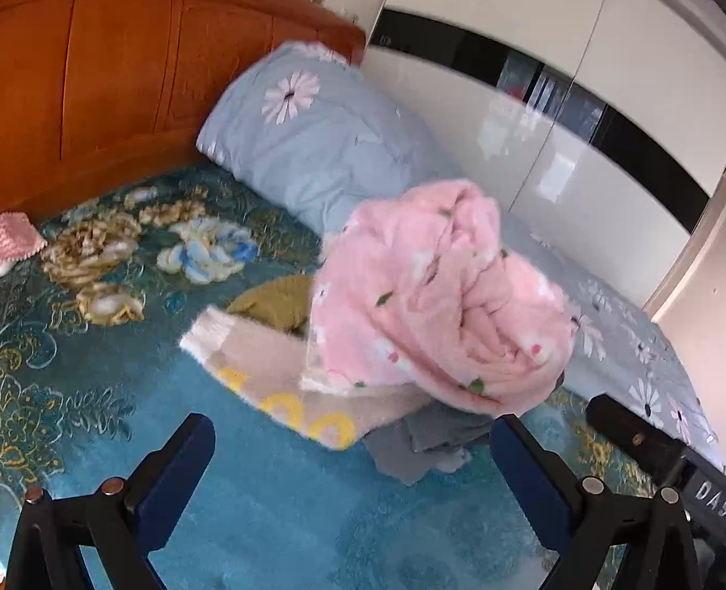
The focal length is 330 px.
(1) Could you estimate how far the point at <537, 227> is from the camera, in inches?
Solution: 56.4 inches
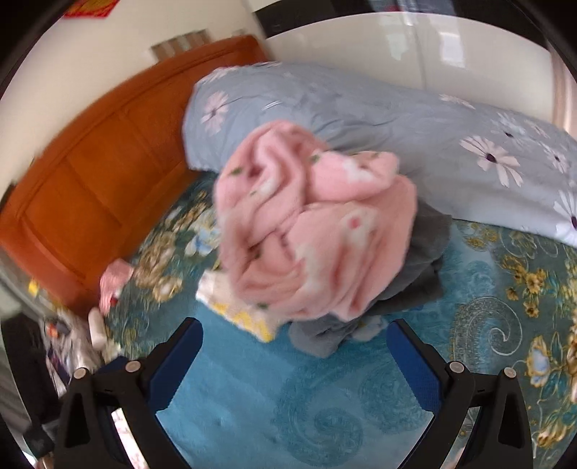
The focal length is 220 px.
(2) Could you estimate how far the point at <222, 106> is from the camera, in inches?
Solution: 24.8 inches
